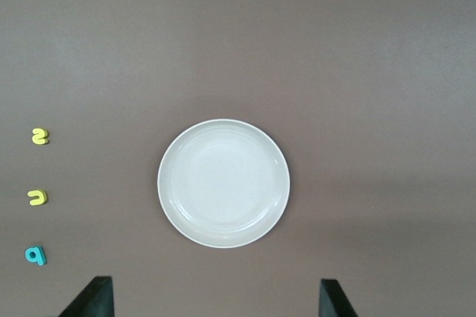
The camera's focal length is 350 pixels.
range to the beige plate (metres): 0.545
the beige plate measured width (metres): 0.200
